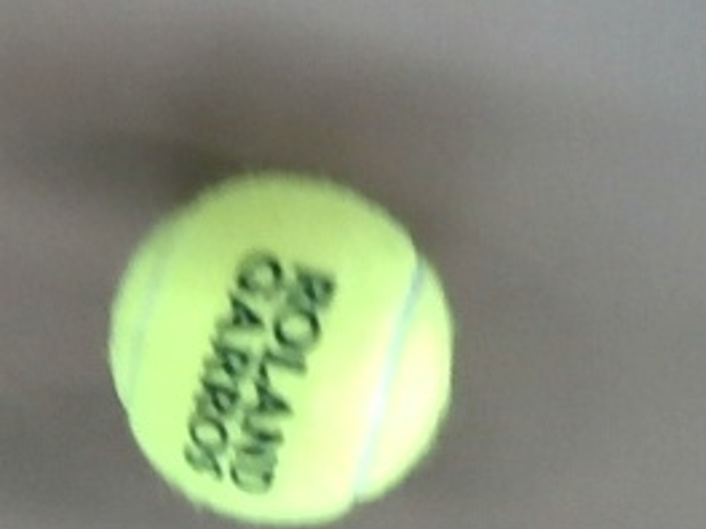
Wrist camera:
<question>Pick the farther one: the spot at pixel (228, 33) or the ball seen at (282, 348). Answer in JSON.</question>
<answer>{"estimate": "spot at pixel (228, 33)"}</answer>
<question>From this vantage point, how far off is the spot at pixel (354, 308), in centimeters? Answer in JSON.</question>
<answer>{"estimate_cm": 19.0}</answer>
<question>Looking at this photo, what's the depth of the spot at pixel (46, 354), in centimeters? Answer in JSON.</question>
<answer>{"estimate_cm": 24.6}</answer>
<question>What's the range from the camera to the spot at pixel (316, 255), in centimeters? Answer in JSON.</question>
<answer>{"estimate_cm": 19.0}</answer>
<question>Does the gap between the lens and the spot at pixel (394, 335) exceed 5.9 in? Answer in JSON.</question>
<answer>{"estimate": true}</answer>
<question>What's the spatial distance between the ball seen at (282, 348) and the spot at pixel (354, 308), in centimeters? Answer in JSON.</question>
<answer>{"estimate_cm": 1.5}</answer>
